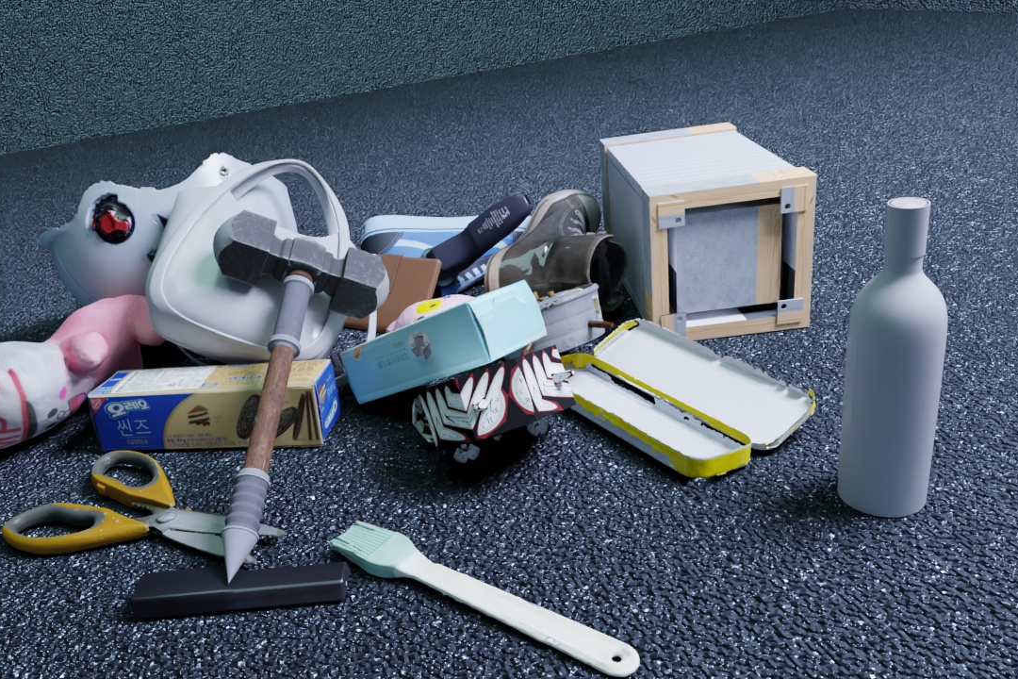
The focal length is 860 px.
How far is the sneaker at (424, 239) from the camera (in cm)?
100.1
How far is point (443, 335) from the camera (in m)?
0.69
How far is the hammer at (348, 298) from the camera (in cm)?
65.3
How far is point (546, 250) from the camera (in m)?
0.87
